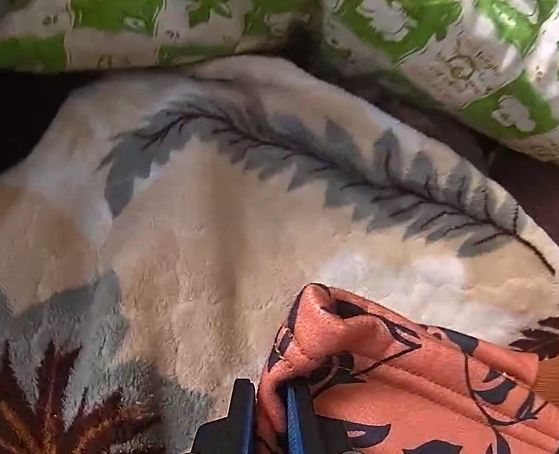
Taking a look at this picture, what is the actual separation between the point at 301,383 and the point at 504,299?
0.145 m

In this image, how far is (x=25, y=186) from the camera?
0.144 m

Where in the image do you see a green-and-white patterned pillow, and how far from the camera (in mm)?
(478, 14), 127 mm

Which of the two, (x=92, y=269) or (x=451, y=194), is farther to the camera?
(x=451, y=194)

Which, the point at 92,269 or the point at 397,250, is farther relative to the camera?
the point at 397,250

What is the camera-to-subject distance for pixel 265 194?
0.585ft

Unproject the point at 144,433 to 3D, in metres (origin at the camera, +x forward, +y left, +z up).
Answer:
(0.112, 0.047, -0.069)

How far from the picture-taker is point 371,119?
0.175m

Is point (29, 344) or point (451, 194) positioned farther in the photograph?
point (451, 194)

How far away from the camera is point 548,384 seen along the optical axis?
0.159 metres

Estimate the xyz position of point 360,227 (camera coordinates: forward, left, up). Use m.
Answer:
(0.186, -0.040, 0.000)

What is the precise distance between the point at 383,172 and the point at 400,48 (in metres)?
0.063

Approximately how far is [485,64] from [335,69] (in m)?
0.078

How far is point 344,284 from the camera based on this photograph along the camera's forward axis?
0.168 m

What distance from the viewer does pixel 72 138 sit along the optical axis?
0.159 meters

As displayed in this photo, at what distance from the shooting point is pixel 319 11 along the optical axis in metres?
0.149

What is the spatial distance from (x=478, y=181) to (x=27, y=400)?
0.229 metres

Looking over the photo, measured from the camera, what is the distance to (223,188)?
6.54 inches
